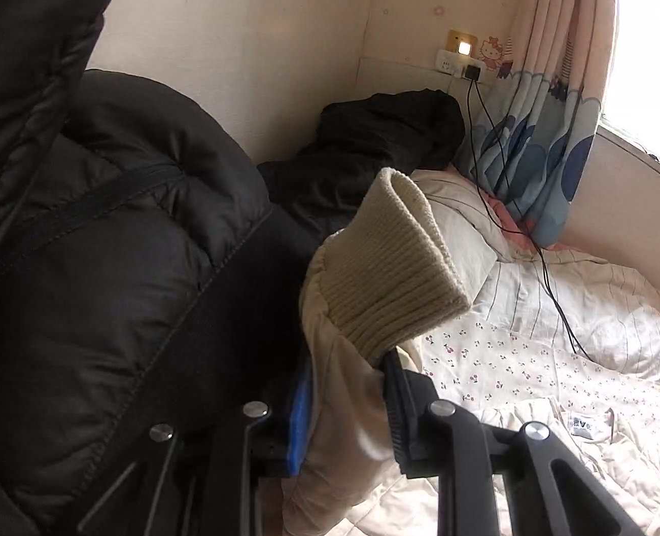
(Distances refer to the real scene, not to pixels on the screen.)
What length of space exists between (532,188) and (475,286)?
1.243 feet

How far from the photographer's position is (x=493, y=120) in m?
0.66

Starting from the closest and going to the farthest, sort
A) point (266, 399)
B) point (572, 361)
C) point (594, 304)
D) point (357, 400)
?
point (266, 399)
point (357, 400)
point (572, 361)
point (594, 304)

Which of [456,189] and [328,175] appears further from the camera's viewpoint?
[456,189]

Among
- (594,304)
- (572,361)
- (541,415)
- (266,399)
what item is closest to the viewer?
(266,399)

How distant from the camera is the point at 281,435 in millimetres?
72

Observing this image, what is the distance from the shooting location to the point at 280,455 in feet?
0.22

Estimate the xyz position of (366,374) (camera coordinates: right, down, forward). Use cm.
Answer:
(1.2, 3.7, 10.4)

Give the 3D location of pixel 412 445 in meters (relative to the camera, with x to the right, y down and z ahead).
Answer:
(0.020, 0.044, 0.067)

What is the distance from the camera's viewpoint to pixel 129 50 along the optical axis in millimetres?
264

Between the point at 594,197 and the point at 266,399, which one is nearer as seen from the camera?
the point at 266,399

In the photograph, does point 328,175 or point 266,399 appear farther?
point 328,175

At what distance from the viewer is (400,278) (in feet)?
0.34

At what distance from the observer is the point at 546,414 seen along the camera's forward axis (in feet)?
1.16

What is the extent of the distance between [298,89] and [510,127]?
51.8 centimetres

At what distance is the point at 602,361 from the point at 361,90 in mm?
991

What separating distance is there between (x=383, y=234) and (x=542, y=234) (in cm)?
82.4

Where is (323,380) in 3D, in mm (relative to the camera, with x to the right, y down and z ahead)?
(-2, 41, 109)

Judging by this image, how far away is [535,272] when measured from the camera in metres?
0.61

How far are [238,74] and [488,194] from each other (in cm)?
65.9

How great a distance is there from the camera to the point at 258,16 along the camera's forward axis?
0.42 meters

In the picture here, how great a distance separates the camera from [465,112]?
732mm

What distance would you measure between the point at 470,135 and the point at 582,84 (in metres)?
0.36
